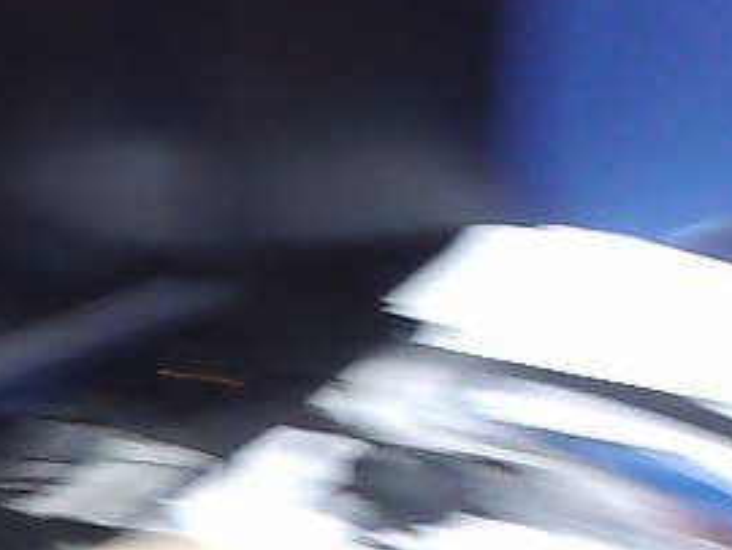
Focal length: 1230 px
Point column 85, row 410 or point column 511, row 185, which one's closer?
point column 85, row 410
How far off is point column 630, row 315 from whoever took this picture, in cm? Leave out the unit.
94.9
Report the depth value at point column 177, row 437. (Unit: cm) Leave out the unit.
94.9
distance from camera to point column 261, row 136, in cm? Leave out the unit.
88.8
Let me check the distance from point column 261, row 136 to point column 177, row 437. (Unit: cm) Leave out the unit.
24.3
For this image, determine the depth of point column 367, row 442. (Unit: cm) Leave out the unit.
94.1
